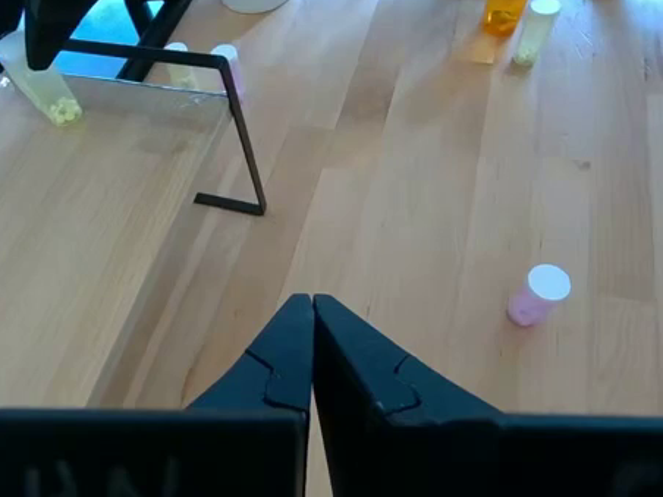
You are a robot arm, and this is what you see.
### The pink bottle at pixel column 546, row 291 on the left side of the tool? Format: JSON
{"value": false}

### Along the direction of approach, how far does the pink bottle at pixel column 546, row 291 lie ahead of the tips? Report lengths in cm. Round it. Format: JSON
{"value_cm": 19}

